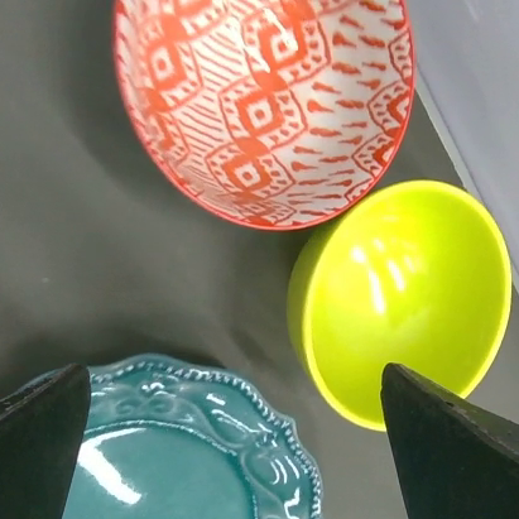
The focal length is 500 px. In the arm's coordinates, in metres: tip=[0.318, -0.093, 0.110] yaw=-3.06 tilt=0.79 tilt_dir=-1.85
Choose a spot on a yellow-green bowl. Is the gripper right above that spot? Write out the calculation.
Yellow-green bowl: pixel (403, 283)
Going straight down, the gripper lands at: (171, 321)
Gap right in the picture ≈ 0.122 m
Gap up in the picture ≈ 0.016 m
Picture right, in the arm's axes = (cos(yaw), sin(yaw)) = (cos(-3.06), sin(-3.06)) = (-0.997, -0.082)
Picture up, in the arm's axes = (-sin(yaw), cos(yaw)) = (0.082, -0.997)
Move = gap right · picture right + gap up · picture up = 0.122 · (-0.997, -0.082) + 0.016 · (0.082, -0.997) = (-0.120, -0.026) m
Target = tip + move = (0.318, -0.093) + (-0.120, -0.026) = (0.198, -0.119) m
Length of the move = √((-0.120)² + (-0.026)²) = 0.123 m
Lined up (within 0.02 m)? 0.123 ≥ 0.02, so no
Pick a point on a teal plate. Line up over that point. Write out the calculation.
Teal plate: pixel (192, 508)
Going straight down, the gripper lands at: (171, 321)
Gap right in the picture ≈ 0.009 m
Gap up in the picture ≈ -0.097 m
Picture right, in the arm's axes = (cos(yaw), sin(yaw)) = (cos(-3.06), sin(-3.06)) = (-0.997, -0.082)
Picture up, in the arm's axes = (-sin(yaw), cos(yaw)) = (0.082, -0.997)
Move = gap right · picture right + gap up · picture up = 0.009 · (-0.997, -0.082) + (-0.097) · (0.082, -0.997) = (-0.017, 0.096) m
Target = tip + move = (0.318, -0.093) + (-0.017, 0.096) = (0.301, 0.003) m
Length of the move = √((-0.017)² + 0.096²) = 0.097 m
Already lined up (within 0.02 m)? 0.097 ≥ 0.02, so no
